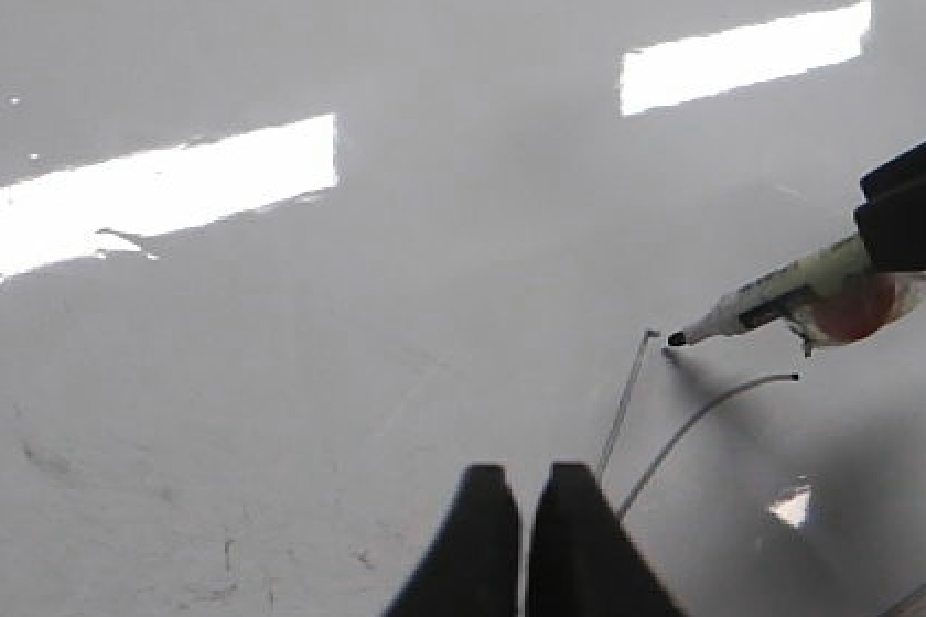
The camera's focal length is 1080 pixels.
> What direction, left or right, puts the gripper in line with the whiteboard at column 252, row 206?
left
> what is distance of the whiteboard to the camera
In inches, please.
13 inches
